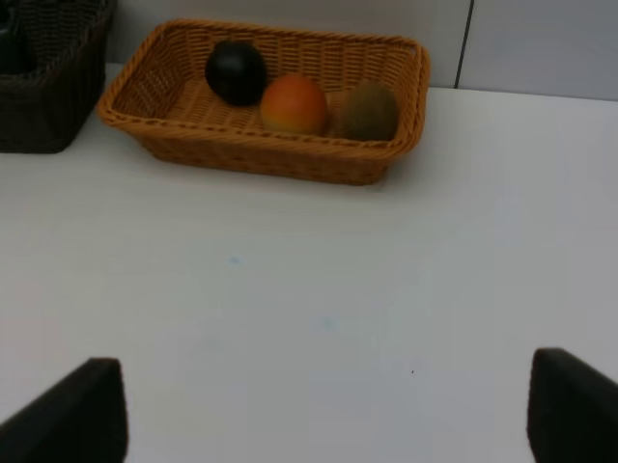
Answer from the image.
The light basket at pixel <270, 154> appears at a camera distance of 53 cm.
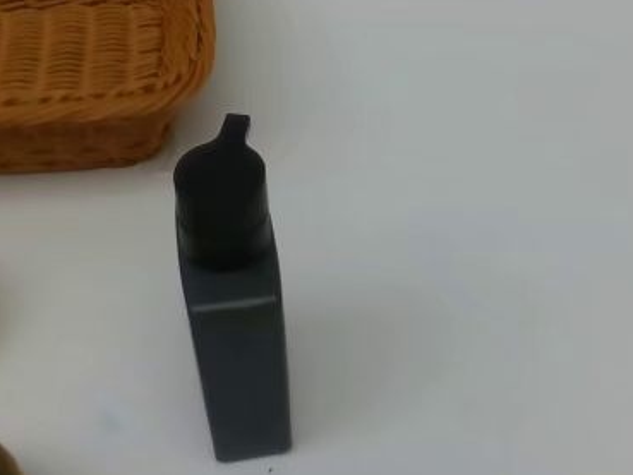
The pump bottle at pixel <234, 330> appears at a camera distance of 36 cm.
